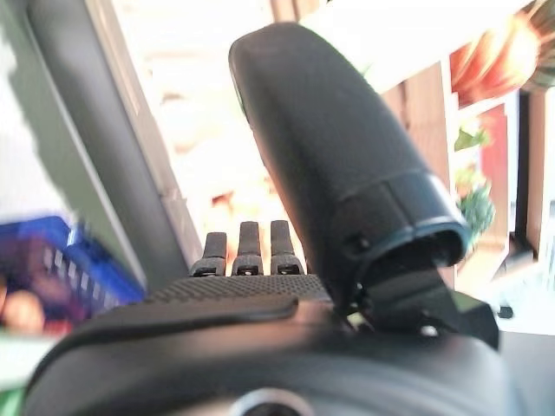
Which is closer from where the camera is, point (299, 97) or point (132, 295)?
point (299, 97)

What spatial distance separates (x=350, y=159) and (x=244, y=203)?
1.311 ft

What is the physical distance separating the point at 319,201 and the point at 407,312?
0.099 ft

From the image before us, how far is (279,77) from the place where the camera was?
0.246 feet

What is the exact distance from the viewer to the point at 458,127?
474 mm

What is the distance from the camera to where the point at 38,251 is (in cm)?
36.0

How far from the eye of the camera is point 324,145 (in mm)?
63

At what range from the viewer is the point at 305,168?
6.5 cm

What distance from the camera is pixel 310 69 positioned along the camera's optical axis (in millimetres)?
73

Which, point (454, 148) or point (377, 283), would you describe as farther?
point (454, 148)

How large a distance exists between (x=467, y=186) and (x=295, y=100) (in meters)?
0.648

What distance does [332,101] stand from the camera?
67 millimetres

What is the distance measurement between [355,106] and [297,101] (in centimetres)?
1.5

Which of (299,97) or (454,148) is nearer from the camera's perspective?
(299,97)

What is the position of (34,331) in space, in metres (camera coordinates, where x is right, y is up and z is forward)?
(-0.436, -0.235, 0.467)

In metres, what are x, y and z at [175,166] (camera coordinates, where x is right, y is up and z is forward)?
(-0.136, 0.049, 0.360)

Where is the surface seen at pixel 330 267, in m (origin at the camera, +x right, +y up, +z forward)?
(0.013, -0.015, 0.061)

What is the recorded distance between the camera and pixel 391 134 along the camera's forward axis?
63 millimetres

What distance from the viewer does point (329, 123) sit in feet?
0.213

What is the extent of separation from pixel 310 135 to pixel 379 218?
0.026 metres
